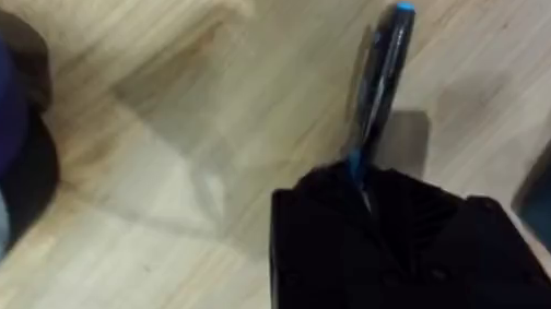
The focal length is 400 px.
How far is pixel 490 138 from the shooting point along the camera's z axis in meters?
0.211

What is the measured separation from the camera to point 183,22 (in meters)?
0.174

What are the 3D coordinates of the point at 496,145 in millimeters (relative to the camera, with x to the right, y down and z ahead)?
(116, -5, 214)

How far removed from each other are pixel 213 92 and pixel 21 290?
16.2 cm

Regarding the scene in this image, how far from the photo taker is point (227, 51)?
18.1 centimetres

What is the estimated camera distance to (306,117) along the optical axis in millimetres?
197

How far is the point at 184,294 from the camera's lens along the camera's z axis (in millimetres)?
235

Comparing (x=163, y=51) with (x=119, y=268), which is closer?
(x=163, y=51)

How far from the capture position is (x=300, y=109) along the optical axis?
19.5 centimetres

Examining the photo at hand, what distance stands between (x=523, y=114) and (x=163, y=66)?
0.181m

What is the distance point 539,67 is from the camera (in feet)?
0.649

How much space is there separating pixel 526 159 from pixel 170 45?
194mm

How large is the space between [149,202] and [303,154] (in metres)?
0.085

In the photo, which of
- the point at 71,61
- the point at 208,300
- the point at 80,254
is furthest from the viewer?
the point at 208,300

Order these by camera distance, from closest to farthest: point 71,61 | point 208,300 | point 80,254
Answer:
point 71,61 → point 80,254 → point 208,300

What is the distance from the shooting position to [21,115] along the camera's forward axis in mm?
148

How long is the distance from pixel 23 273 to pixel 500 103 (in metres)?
0.270

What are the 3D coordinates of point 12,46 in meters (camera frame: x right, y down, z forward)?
(-0.116, -0.048, 0.171)

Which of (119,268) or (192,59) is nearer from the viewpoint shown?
(192,59)

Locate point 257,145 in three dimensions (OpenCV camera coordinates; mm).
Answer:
(-9, -4, 201)

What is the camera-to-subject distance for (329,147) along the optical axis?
205 millimetres

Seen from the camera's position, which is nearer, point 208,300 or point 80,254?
point 80,254

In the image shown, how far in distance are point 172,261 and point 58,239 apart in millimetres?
62
